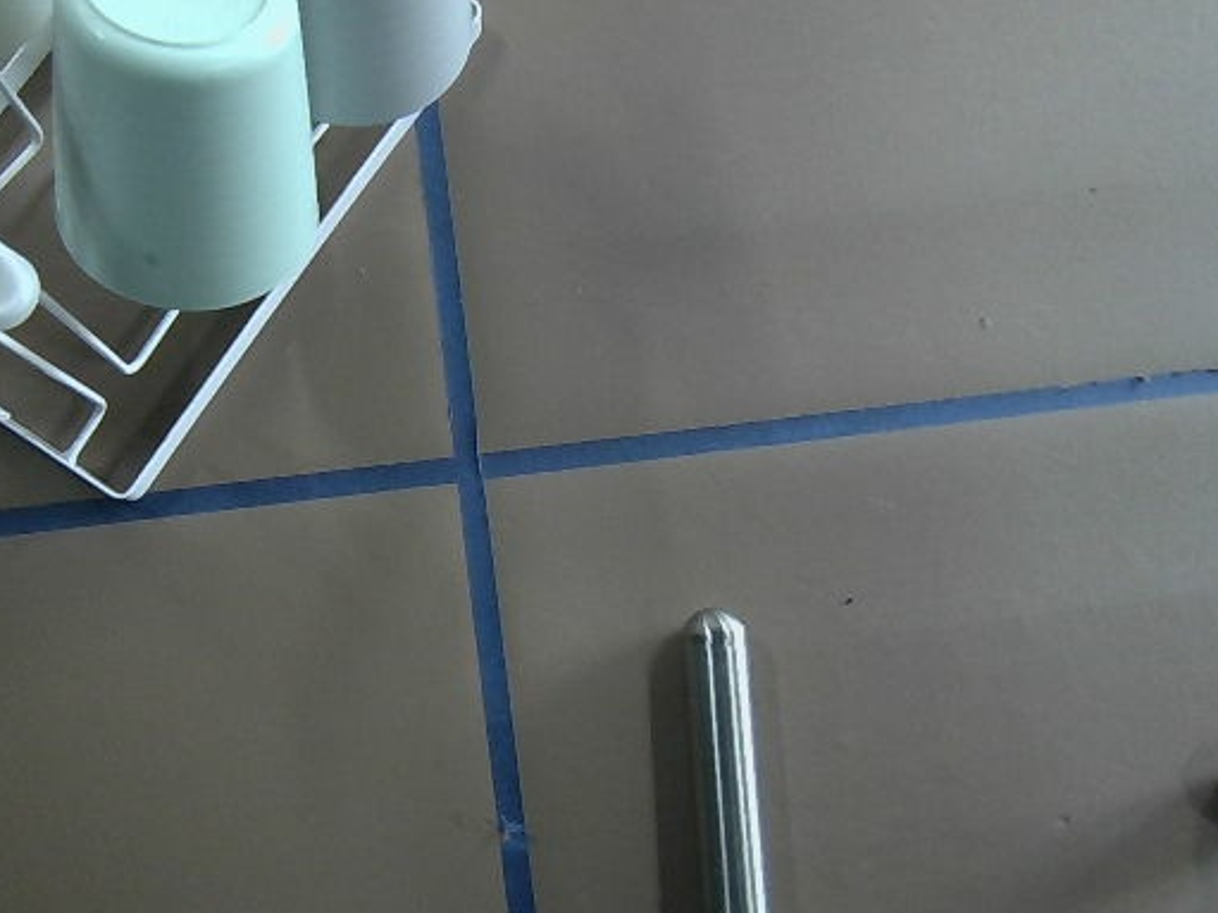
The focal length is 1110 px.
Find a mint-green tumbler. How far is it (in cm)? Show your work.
Position in the image: (182, 146)
Opposite edges: (56, 114), (309, 109)
Apparent size = sqrt((309 - 56)^2 + (114 - 109)^2) = 253 px
Physical size: about 6.3 cm
Depth = focal length * physical size / apparent size = 1110 * 6.3 / 253 = 27.6 cm
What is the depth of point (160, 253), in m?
0.301
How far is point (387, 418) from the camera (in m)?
0.413
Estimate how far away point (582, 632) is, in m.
0.410
